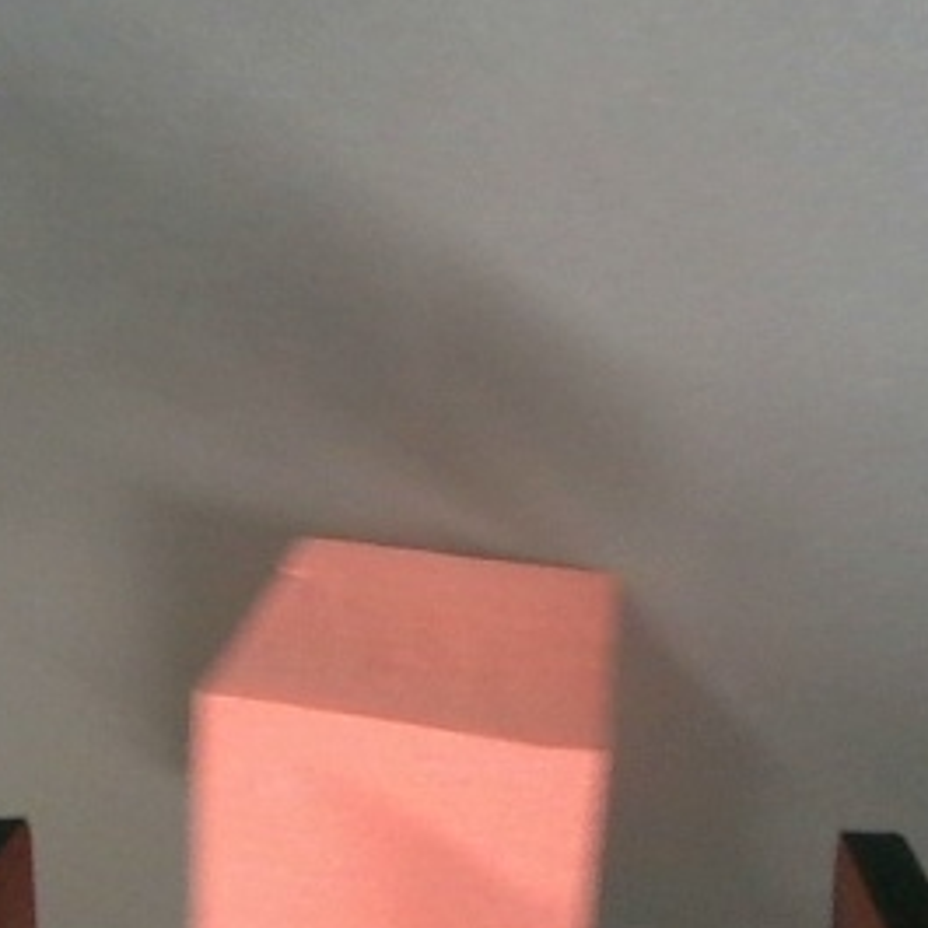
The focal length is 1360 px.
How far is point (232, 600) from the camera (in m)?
0.254
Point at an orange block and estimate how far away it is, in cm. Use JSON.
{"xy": [407, 712], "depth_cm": 18.7}
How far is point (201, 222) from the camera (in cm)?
23.5
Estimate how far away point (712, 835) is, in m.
0.257
